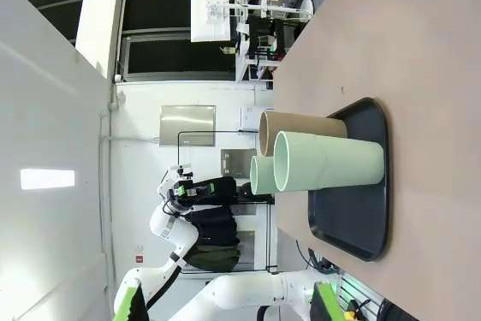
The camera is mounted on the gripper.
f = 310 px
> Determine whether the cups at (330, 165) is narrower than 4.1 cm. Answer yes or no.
No.
